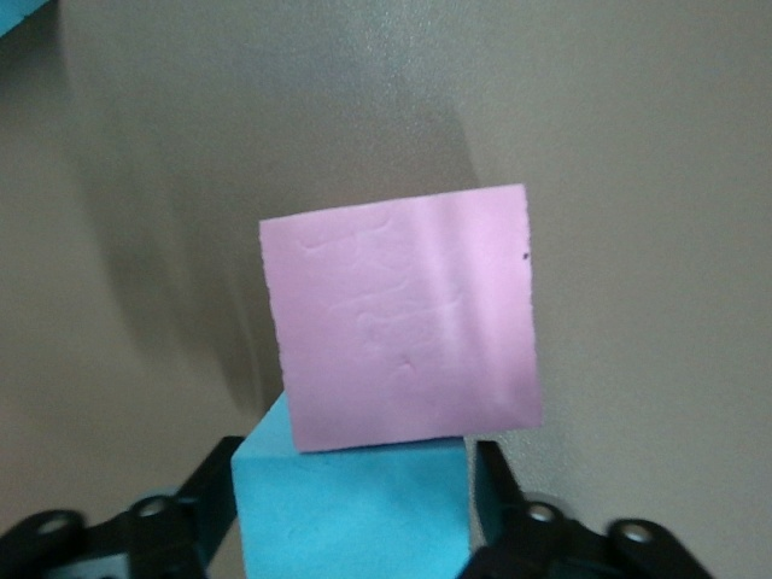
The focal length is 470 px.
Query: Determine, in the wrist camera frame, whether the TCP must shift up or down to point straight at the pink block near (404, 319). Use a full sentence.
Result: To line up on the pink block near (404, 319), the camera view shows the gripper should go up.
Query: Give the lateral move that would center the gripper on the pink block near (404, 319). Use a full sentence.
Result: Centering the tool tip on the pink block near (404, 319) calls for a sideways translation of 1.4 centimetres to the right.
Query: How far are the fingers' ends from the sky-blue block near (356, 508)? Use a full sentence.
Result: The distance separating the sky-blue block near (356, 508) from the fingertips is 4.7 centimetres.
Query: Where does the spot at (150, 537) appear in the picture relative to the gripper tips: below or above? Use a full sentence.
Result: The spot at (150, 537) appears below the gripper tips in the picture.
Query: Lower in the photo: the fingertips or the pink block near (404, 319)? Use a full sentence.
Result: The fingertips are lower in the photo.
